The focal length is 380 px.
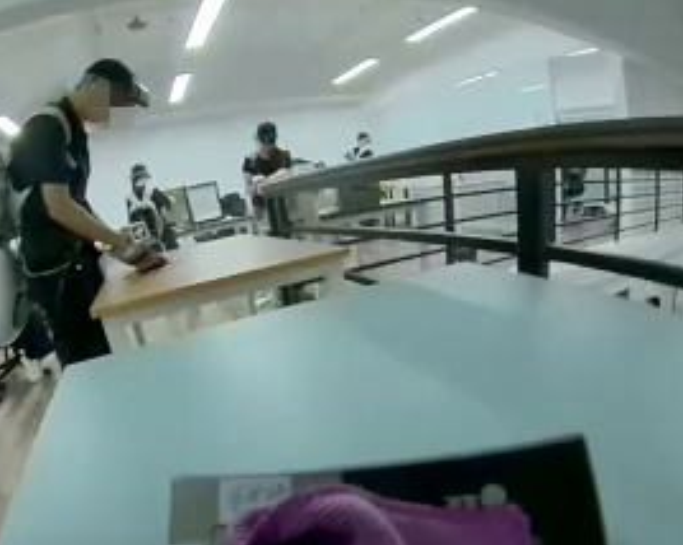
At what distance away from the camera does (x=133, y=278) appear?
4.182 ft

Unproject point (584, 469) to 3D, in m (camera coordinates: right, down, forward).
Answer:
(0.091, 0.065, 0.122)

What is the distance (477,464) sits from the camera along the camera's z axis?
123 millimetres

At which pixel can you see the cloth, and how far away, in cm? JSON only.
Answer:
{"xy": [403, 538], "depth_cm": 9.3}

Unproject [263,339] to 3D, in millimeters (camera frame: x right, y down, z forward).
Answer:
(-109, 95, 535)

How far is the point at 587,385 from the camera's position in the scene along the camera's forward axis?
35.4cm

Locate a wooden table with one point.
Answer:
[184,266]

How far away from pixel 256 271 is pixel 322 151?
5.72m

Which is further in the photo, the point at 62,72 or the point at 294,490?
the point at 62,72

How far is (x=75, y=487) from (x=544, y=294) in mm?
691

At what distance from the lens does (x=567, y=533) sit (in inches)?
4.32

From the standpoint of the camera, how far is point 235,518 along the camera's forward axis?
0.354ft

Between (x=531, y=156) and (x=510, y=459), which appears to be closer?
(x=510, y=459)

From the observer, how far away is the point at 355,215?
8.200 ft

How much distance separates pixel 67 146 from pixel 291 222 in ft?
3.85

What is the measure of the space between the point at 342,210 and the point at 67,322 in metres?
1.81

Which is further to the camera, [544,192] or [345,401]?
[544,192]

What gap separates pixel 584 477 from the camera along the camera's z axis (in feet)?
0.39

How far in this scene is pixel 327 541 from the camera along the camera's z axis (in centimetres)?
8.7
